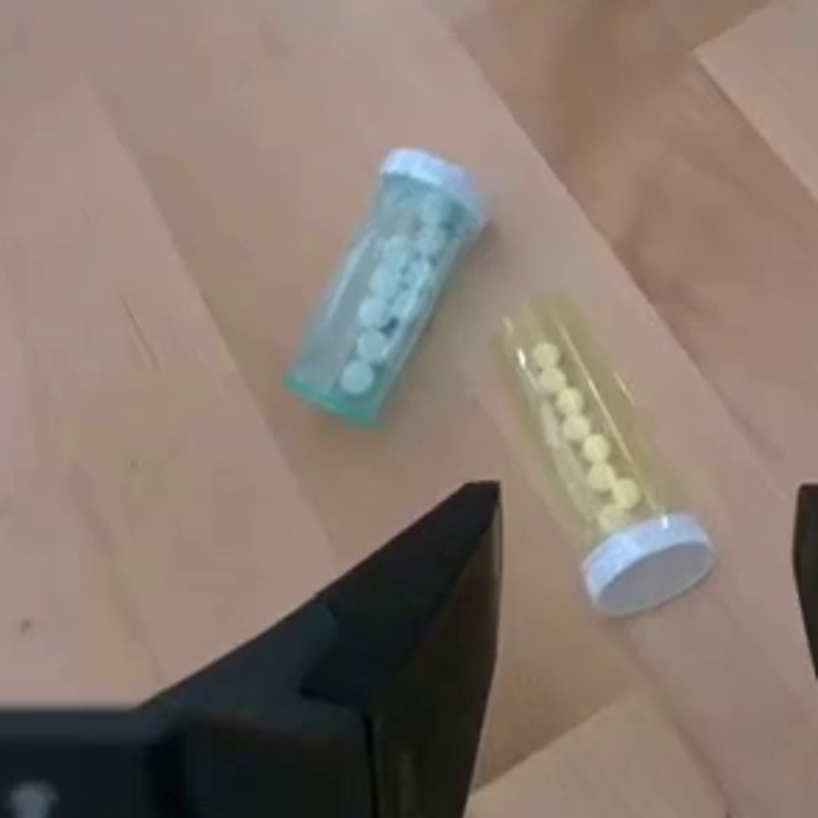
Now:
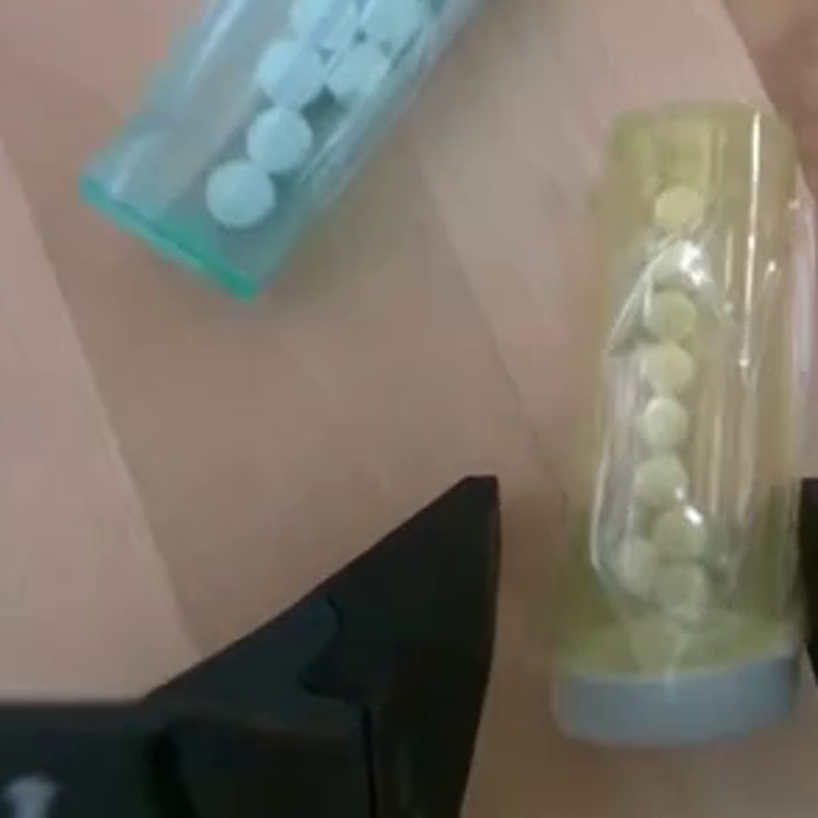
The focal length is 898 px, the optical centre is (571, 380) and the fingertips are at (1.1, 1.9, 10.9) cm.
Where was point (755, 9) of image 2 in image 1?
[610, 224]
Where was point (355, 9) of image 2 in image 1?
[400, 275]
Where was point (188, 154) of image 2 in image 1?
[331, 363]
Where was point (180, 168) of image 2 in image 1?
[328, 371]
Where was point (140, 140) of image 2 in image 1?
[310, 361]
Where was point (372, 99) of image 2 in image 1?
[410, 316]
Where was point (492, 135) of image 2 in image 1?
[481, 320]
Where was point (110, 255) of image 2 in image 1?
[305, 424]
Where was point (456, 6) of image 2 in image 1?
[444, 262]
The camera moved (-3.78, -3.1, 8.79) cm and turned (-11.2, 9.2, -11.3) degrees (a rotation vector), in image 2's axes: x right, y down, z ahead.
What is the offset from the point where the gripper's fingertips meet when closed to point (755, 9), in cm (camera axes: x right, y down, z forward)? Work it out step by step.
Same point in image 1: (610, 224)
Lens distortion: small
Corrected for the turn = (610, 224) rotated by (11.2, -9.2, 11.3) degrees = (514, 31)
Shift in x = 514 - 755 = -241 px
Pixels from centre = 514 - 571 = -57 px
Depth = (focal length * move right - pixels from centre * move ahead) / shift = (898 * (-3.78) - (-57) * 8.79) / (-241) = (-3394.44 - (-501.03)) / (-241) = -2893.41 / (-241) = 12.0 cm
Right of the camera = (x - centre x) * depth / focal length = (755 - 571) * 12.0 / 898 = 2.5 cm
Down from the camera = (y - centre y) * depth / focal length = (9 - 380) * 12.0 / 898 = -5.0 cm
From the fingertips = (right, down, depth) - fingertips = (2.5, -5.0, 12.0) - (1.1, 1.9, 10.9) = (1.4, -6.9, 1.1) cm
Between the fingers? no
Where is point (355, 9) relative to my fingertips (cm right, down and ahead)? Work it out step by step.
Same point in image 1: (400, 275)
Lens distortion: small
Corrected for the turn = (400, 275) rotated by (11.2, -9.2, 11.3) degrees = (278, 32)
Shift in x = 278 - 355 = -77 px
Pixels from centre = 278 - 571 = -293 px
Depth = (focal length * move right - pixels from centre * move ahead) / shift = (898 * (-3.78) - (-293) * 8.79) / (-77) = (-3394.44 - (-2575.47)) / (-77) = -818.97 / (-77) = 10.6 cm
Right of the camera = (x - centre x) * depth / focal length = (355 - 571) * 10.6 / 898 = -2.5 cm
Down from the camera = (y - centre y) * depth / focal length = (9 - 380) * 10.6 / 898 = -4.4 cm
From the fingertips = (right, down, depth) - fingertips = (-2.5, -4.4, 10.6) - (1.1, 1.9, 10.9) = (-3.6, -6.3, -0.3) cm
Between the fingers? no
